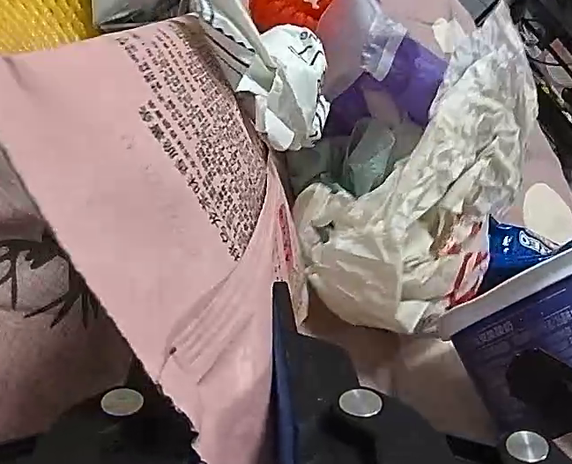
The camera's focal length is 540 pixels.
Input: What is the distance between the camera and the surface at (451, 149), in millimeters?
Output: 204
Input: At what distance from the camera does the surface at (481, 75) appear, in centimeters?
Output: 21.7
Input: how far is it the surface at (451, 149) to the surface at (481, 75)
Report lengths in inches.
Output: 1.6
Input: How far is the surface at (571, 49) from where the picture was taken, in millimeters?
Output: 823
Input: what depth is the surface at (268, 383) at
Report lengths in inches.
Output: 3.6
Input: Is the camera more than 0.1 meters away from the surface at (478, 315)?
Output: Yes
